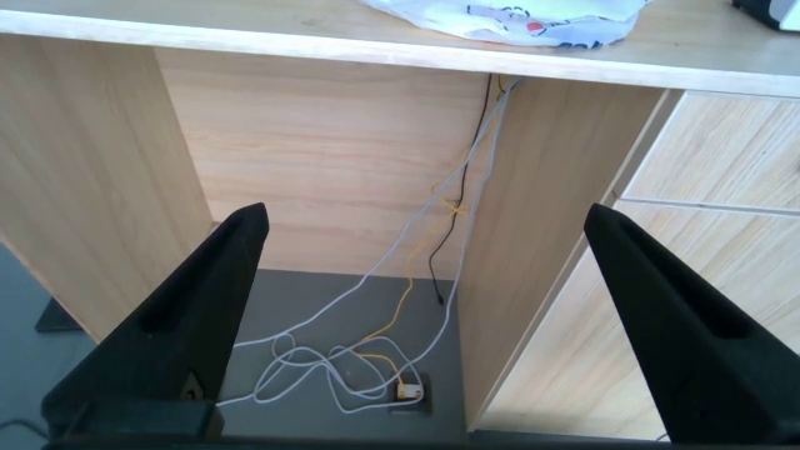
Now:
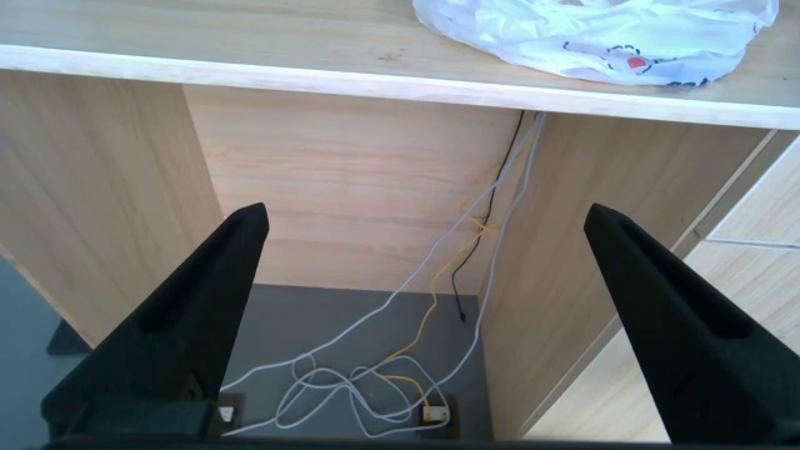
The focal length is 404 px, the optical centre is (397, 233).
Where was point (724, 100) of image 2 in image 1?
[610, 60]
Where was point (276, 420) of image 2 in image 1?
[255, 395]
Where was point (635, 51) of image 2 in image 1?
[525, 13]
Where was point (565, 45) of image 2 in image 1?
[468, 10]
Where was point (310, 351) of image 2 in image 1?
[288, 330]
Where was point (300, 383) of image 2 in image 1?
[279, 360]
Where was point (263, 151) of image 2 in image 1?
[240, 133]
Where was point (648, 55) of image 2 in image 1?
[540, 18]
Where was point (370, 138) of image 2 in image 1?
[340, 119]
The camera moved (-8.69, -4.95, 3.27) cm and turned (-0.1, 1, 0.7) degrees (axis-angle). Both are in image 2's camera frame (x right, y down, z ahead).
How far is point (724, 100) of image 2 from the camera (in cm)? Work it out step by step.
Match in image 1: (610, 60)
Lens distortion: small
With the camera's turn undone = (610, 60) rotated by (0.1, -1, -0.7) degrees = (599, 58)
Disparity in x = 599 − 724 = -125 px
Pixels from centre = 599 − 397 = 202 px
Depth = (focal length × move right − pixels from centre × move ahead) / disparity = (404 × (-8.69) − 202 × 3.27) / (-125) = (-3510.76 − 660.54) / (-125) = -4171.3 / (-125) = 33.4 cm
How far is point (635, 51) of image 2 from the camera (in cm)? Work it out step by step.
Match in image 1: (525, 13)
Lens distortion: small
With the camera's turn undone = (525, 13) rotated by (0.1, -1, -0.7) degrees = (515, 12)
Disparity in x = 515 − 635 = -120 px
Pixels from centre = 515 − 397 = 118 px
Depth = (focal length × move right − pixels from centre × move ahead) / disparity = (404 × (-8.69) − 118 × 3.27) / (-120) = (-3510.76 − 385.86) / (-120) = -3896.62 / (-120) = 32.5 cm
